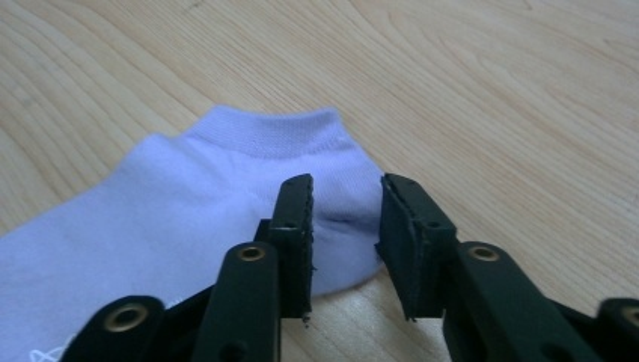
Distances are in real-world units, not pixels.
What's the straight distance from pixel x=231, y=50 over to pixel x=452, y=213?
That's roughly 12.9cm.
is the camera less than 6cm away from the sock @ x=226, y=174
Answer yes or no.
No
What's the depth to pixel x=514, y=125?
The camera is 13.3cm from pixel x=514, y=125.
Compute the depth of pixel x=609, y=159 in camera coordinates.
Pixel x=609, y=159 sits about 12.4cm away.
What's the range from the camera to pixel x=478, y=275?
Depth: 6.3cm.
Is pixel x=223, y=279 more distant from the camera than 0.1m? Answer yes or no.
No
